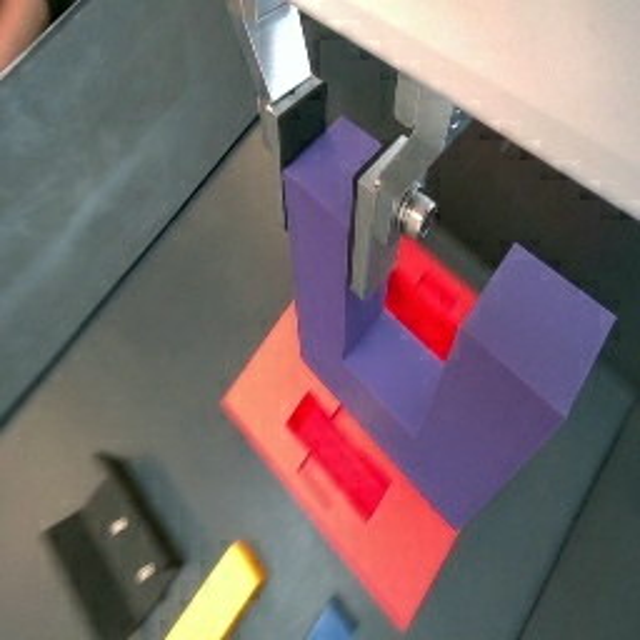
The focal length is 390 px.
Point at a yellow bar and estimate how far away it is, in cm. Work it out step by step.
Position in the image: (216, 608)
Endpoints: (200, 587), (239, 615)
Size in pixels = √((239 − 200)² + (615 − 587)²) = 48 px
True size ≈ 4.2 cm
Distance = focal length × true size ÷ size in pixels = 390 × 4.2 ÷ 48 = 34.1 cm
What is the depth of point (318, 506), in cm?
35.9
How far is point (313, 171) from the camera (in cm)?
13.2
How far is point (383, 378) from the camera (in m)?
0.17
